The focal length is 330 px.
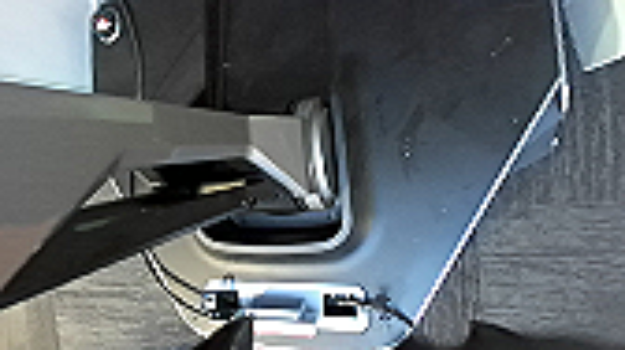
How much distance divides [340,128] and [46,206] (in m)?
0.285

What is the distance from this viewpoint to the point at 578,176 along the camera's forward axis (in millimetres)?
552

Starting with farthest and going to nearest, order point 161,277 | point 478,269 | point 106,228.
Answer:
point 478,269 → point 161,277 → point 106,228

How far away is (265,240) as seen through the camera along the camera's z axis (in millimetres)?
424

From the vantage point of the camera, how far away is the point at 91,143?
128 mm

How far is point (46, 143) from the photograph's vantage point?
4.49 inches

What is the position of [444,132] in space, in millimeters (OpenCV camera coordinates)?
(154, -50, 356)

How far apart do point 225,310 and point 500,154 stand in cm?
38.5

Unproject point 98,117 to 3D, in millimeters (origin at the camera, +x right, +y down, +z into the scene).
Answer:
(-84, -25, 132)

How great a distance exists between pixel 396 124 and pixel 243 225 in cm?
25.5

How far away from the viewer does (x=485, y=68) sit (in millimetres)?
343

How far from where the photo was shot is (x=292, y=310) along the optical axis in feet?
1.296

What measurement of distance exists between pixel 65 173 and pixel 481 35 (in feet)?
1.274

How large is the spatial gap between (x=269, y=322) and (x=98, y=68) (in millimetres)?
481

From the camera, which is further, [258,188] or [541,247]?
[541,247]

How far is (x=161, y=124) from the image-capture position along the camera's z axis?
16.4 cm

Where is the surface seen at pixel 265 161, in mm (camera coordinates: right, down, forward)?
(-30, -13, 260)

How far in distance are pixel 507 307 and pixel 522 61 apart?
48.2 centimetres

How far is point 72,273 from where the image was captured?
0.128 metres

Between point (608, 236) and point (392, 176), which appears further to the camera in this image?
point (608, 236)

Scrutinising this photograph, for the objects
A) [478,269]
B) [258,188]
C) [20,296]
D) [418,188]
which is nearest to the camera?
[20,296]

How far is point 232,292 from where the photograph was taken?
441mm

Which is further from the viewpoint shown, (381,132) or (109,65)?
(109,65)
